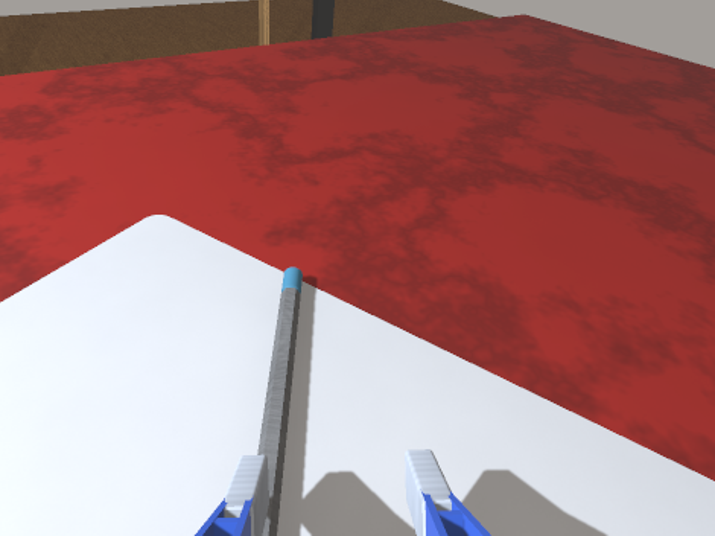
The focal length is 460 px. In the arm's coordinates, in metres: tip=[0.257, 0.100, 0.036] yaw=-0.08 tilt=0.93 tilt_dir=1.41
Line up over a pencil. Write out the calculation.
Pencil: pixel (280, 393)
Where the gripper would land if it went straight down: (331, 509)
Error right in the picture ≈ -0.017 m
Error up in the picture ≈ 0.034 m
Picture right, in the arm's axes = (cos(yaw), sin(yaw)) = (cos(-0.08), sin(-0.08)) = (0.997, -0.080)
Picture up, in the arm's axes = (-sin(yaw), cos(yaw)) = (0.080, 0.997)
Move = error right × picture right + error up × picture up = -0.017 × (0.997, -0.080) + 0.034 × (0.080, 0.997) = (-0.014, 0.035) m
Goal = tip + move = (0.257, 0.100) + (-0.014, 0.035) = (0.243, 0.135) m
Length of the move = √((-0.014)² + 0.035²) = 0.038 m
Already lined up (within 0.02 m)? 0.038 ≥ 0.02, so no
